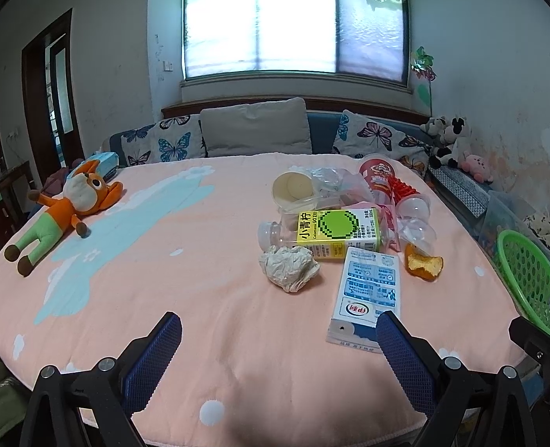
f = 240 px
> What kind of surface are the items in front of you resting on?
They are on a wide surface covered in pale pink fabric with light blue and white patches.
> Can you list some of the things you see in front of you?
Crumpled paper, cartons, plastic cups, stuffed toys, cushions
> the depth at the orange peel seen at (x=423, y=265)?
around 27.2 centimetres
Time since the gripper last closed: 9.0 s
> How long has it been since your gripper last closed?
It has been 9.0 seconds since my gripper last closed.
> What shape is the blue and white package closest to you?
A rectangular box
